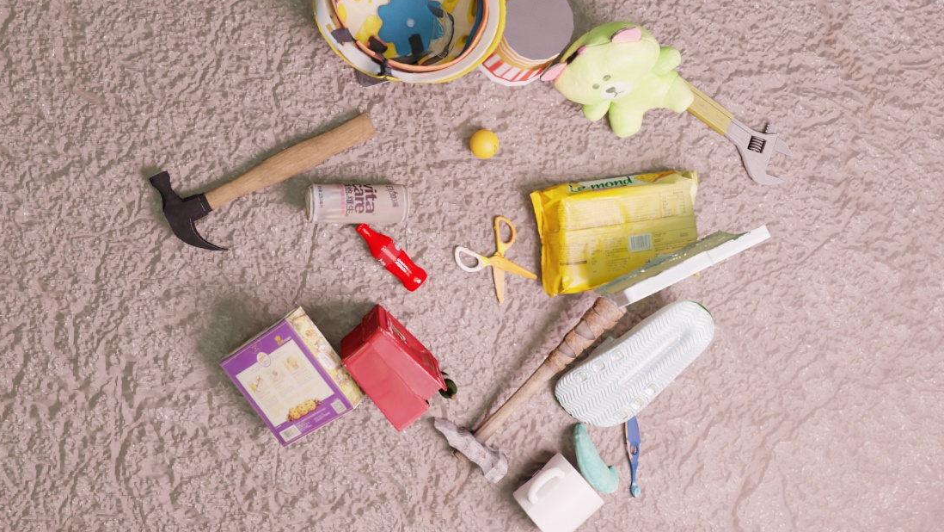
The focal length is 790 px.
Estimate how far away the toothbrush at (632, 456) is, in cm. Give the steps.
Edges: (630, 418), (638, 497)
Real size across the line of sight ≈ 11.7 cm
Size in the image = sqrt((638 - 630)^2 + (497 - 418)^2) = 79 px
Depth = focal length * real size / size in the image = 790 * 11.7 / 79 = 117.0 cm
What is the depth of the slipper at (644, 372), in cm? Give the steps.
Edges: (572, 416), (705, 307)
Real size across the line of sight ≈ 24.4 cm
Size in the image = sqrt((705 - 572)^2 + (416 - 307)^2) = 172 px
Depth = focal length * real size / size in the image = 790 * 24.4 / 172 = 112.1 cm
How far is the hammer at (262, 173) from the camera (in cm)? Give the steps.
Edges: (159, 194), (375, 132)
Real size across the line of sight ≈ 30.6 cm
Size in the image = sqrt((375 - 159)^2 + (194 - 132)^2) = 225 px
Depth = focal length * real size / size in the image = 790 * 30.6 / 225 = 107.4 cm
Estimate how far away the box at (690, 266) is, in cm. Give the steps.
Edges: (607, 298), (762, 226)
Real size across the line of sight ≈ 22.1 cm
Size in the image = sqrt((762 - 607)^2 + (298 - 226)^2) = 171 px
Depth = focal length * real size / size in the image = 790 * 22.1 / 171 = 102.1 cm
